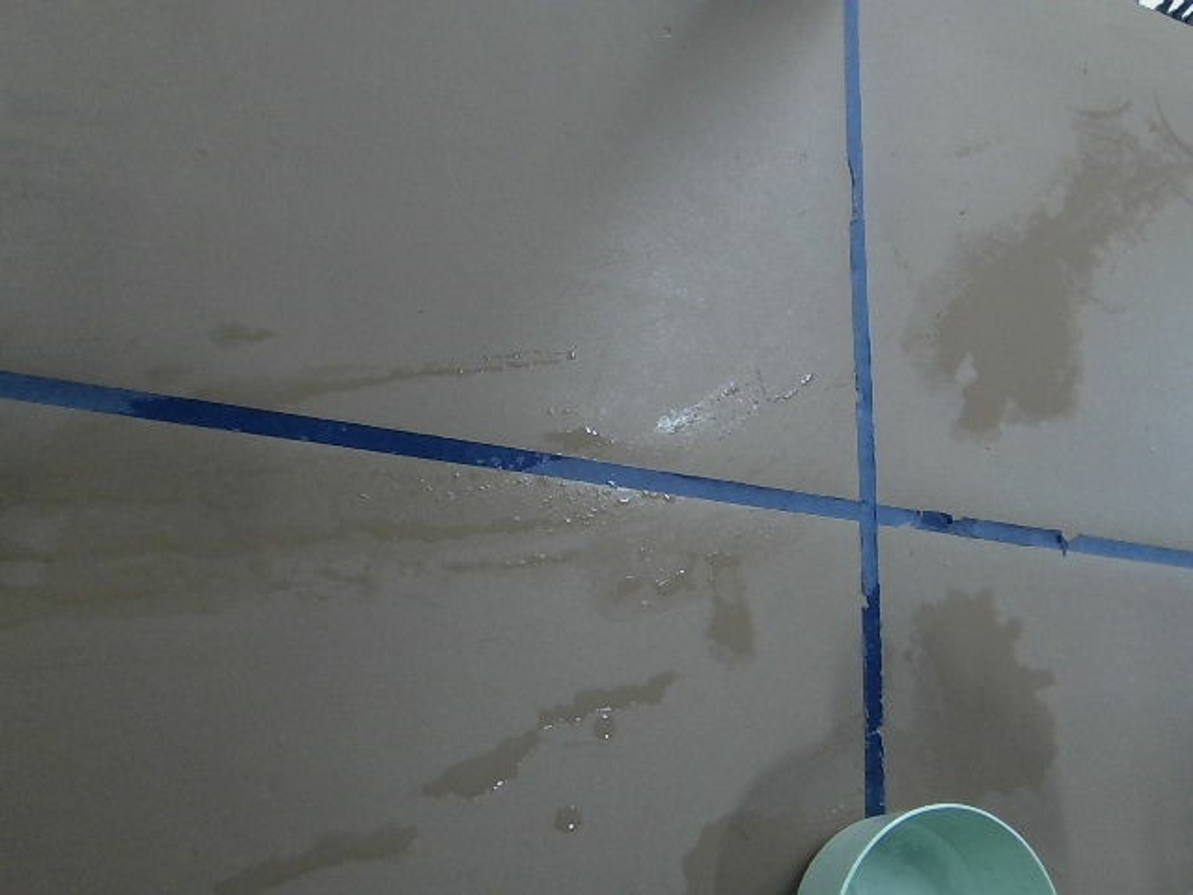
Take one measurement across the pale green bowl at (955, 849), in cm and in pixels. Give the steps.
Real span ~ 8.6 cm
Edge pixels: (822, 849), (1029, 849)
Apparent span = 1029 - 822 = 207 px
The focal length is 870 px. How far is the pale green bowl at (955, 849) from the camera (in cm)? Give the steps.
Distance from the camera = focal length * real span / apparent span = 870 * 8.6 / 207 = 36.1 cm
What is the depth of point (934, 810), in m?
0.35
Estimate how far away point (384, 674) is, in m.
0.33
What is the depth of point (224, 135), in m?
0.36
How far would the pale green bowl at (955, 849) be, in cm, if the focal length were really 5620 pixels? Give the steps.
Distance from the camera = focal length * real span / apparent span = 5620 * 8.6 / 207 = 233.5 cm
